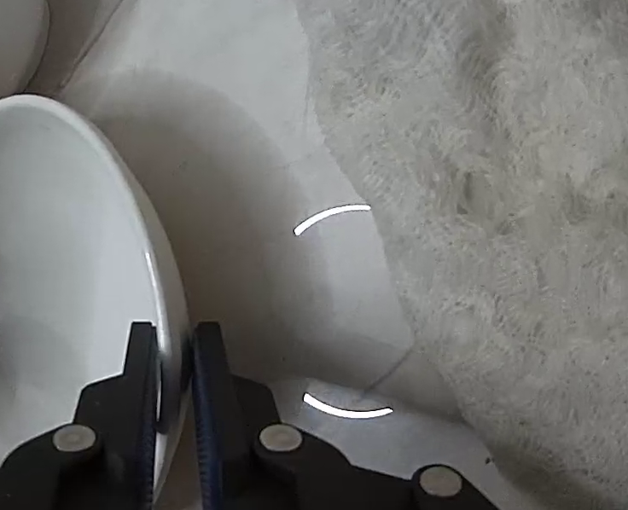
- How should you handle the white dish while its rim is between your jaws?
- Grip the rim firmly but gently and keep the dish level as you lift it.
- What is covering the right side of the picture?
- A fluffy, light grey material
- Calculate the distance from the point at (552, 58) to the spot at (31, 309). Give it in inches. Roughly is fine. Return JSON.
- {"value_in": 7}
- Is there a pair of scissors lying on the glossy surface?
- No, there isn't.
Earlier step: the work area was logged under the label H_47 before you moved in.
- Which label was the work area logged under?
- H_47
